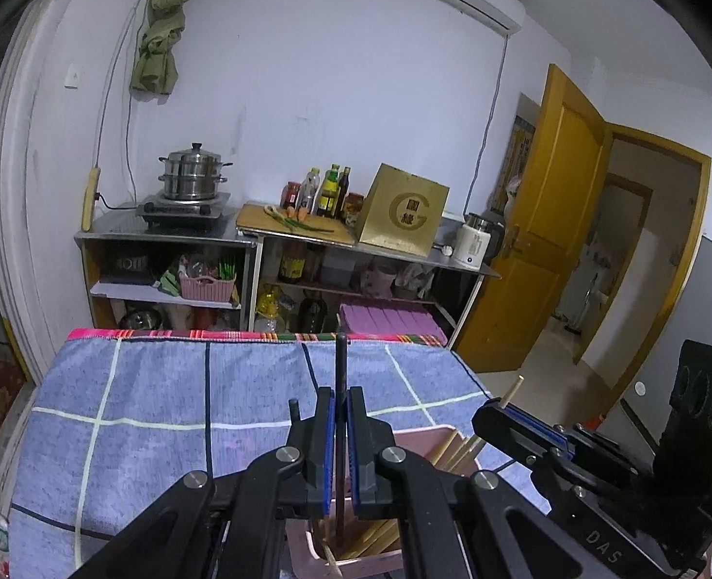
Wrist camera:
Operator: Figure out whether the spot at (422,248) or the spot at (520,336) is nearer the camera.
Robot: The spot at (422,248)
Operator: Tell which is farther away: the spot at (405,302) or the spot at (145,245).
Robot: The spot at (405,302)
Operator: Estimate depth: the spot at (582,239).
Robot: Roughly 5.1 feet
Operator: Distance of the spot at (395,264) from the lens?
Robot: Roughly 5.3 feet
Operator: How far is the spot at (540,99) from where the picture was taken?
Robot: Roughly 4.5 feet
